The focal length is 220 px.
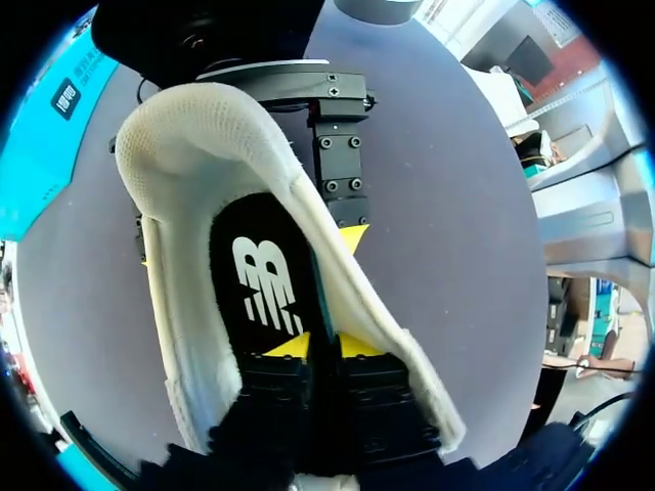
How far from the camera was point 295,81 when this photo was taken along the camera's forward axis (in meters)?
0.07

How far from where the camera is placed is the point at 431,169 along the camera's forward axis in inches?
7.07

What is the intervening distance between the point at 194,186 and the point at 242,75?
5.0cm

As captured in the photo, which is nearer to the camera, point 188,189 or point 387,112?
point 188,189

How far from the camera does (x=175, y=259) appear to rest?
0.241 ft

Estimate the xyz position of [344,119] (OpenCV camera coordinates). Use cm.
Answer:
(0.8, -5.7, 8.2)

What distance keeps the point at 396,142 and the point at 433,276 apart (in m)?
0.12

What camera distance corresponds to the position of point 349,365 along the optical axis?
76 millimetres

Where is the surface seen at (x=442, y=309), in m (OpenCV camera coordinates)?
(0.103, 0.052, 0.166)

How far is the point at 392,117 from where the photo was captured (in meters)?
0.18

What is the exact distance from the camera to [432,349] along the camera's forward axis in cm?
16.1

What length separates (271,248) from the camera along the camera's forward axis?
4.23 inches

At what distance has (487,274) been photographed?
0.595ft

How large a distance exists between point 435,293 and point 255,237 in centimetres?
14.9

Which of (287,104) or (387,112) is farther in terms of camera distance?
(387,112)

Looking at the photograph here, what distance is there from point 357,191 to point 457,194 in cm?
14.7
